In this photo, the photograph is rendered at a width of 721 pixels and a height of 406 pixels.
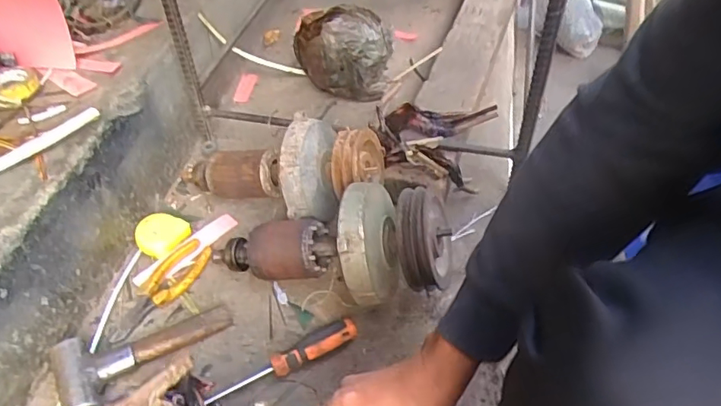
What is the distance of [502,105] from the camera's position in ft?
3.578

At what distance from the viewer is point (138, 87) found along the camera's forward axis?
2.479 feet

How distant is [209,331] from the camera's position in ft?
2.168

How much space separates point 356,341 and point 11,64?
622mm

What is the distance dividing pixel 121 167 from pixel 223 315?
9.89 inches

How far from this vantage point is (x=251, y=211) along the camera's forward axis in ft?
2.645

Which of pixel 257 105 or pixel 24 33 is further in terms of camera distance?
pixel 257 105

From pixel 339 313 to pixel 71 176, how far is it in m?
0.367

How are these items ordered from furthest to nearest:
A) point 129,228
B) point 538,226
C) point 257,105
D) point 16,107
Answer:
point 257,105, point 129,228, point 16,107, point 538,226

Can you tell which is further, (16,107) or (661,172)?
(16,107)

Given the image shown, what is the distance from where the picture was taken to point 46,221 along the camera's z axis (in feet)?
1.967

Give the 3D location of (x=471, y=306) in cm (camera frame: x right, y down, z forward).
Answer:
(8.4, 7.8, 40.2)

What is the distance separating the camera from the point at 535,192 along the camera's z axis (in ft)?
1.267

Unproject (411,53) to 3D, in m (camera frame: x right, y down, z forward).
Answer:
(0.106, -0.314, 1.115)

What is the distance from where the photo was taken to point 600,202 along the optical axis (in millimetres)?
360

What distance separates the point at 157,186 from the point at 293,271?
0.290m

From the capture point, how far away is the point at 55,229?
0.617 meters

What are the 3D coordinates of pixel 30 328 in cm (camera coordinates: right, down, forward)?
(-37.1, 14.0, 59.6)

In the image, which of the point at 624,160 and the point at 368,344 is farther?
the point at 368,344

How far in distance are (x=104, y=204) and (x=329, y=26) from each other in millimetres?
474

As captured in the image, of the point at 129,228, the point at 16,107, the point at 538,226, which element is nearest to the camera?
the point at 538,226

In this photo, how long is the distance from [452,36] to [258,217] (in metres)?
0.536

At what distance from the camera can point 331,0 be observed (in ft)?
4.734
